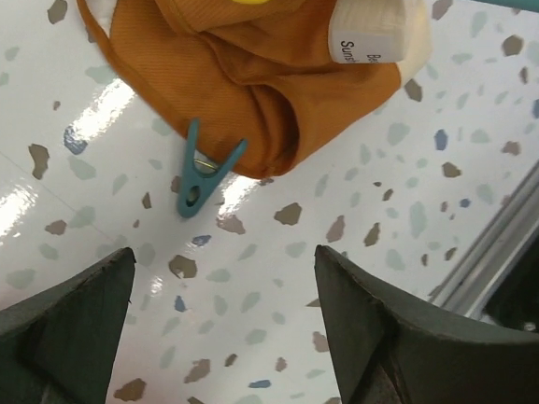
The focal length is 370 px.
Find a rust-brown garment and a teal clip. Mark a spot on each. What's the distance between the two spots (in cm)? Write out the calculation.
Rust-brown garment: at (249, 70), depth ~ 21.1 cm
Teal clip: at (197, 184), depth ~ 22.3 cm
Difference across the image ~ 7.3 cm
Depth difference = 22.3 - 21.1 = 1.2 cm
Total distance = sqrt(difference across the image**2 + depth difference**2) = sqrt(7.3**2 + 1.2**2) = 7.4 cm
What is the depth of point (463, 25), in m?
0.27
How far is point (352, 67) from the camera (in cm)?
21.5
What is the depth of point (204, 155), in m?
0.23
